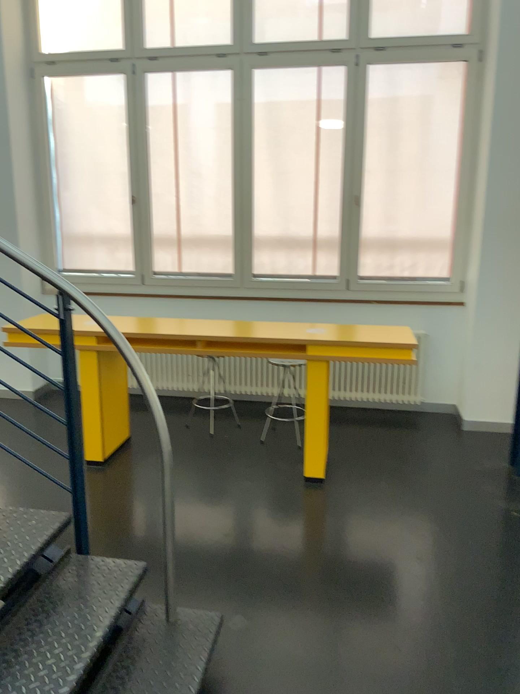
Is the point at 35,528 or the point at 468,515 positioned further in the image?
the point at 468,515

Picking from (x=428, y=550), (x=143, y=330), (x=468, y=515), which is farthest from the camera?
(x=143, y=330)

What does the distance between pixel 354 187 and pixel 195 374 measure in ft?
6.59

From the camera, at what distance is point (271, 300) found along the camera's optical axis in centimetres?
486

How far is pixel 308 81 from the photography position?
453cm

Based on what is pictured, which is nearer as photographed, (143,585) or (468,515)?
(143,585)

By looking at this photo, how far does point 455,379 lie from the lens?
183 inches

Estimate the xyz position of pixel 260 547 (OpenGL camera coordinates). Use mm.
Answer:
(5, -1007, -2793)

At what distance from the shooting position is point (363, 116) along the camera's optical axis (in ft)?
14.8

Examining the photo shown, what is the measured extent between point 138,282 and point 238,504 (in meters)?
2.45

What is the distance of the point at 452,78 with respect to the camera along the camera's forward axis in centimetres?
432

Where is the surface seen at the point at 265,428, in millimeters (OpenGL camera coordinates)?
(49, -666, -4324)

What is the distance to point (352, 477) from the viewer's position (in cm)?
355

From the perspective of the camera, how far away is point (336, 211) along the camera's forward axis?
15.5 ft

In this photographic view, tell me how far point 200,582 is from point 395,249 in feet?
10.3

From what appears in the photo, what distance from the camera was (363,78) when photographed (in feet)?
14.5

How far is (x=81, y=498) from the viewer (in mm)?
2225

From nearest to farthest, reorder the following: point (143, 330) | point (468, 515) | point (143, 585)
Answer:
point (143, 585)
point (468, 515)
point (143, 330)

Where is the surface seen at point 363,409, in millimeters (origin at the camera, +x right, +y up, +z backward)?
(835, -561, -4633)

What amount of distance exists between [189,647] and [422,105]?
13.3ft

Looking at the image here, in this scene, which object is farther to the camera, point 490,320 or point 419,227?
point 419,227

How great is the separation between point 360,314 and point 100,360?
2117 millimetres

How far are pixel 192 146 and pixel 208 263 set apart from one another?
0.97 meters
